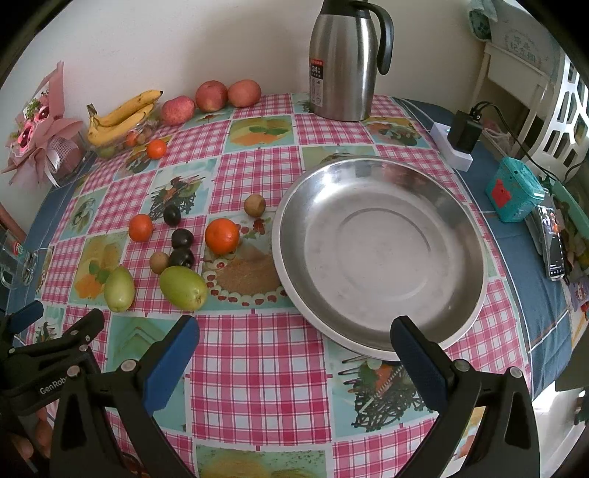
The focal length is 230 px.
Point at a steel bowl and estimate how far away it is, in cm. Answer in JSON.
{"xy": [373, 243], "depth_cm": 23.5}
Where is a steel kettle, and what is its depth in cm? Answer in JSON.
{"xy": [332, 97], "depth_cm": 33.2}
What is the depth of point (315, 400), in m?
0.16
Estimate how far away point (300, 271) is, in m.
0.21
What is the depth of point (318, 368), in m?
0.17
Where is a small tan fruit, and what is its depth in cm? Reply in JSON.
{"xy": [254, 206], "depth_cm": 24.2}
